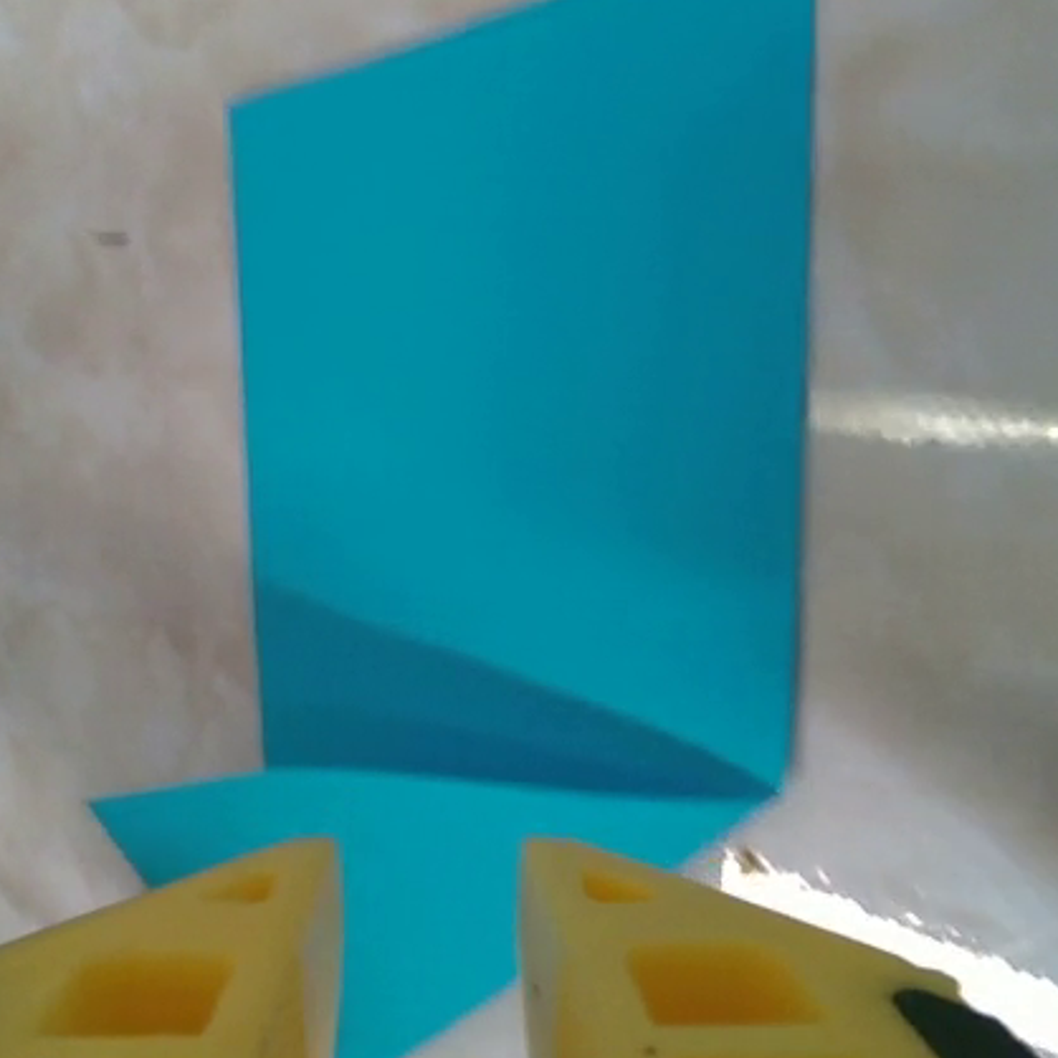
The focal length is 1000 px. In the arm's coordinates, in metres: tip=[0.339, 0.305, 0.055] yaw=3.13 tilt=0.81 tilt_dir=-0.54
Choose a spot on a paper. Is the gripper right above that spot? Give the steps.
Paper: pixel (522, 231)
Where the gripper would land: (668, 765)
Offset right in the image ≈ -0.021 m
Offset up in the image ≈ 0.069 m
Image right, in the arm's axes = (cos(yaw), sin(yaw)) = (cos(3.13), sin(3.13)) = (-1.000, 0.012)
Image up, in the arm's axes = (-sin(yaw), cos(yaw)) = (-0.012, -1.000)
Move = offset right · image right + offset up · image up = -0.021 · (-1.000, 0.012) + 0.069 · (-0.012, -1.000) = (0.020, -0.069) m
Target = tip + move = (0.339, 0.305) + (0.020, -0.069) = (0.359, 0.236) m
Length of the move = √(0.020² + (-0.069)²) = 0.072 m
Lined up (within 0.02 m)? 0.072 ≥ 0.02, so no
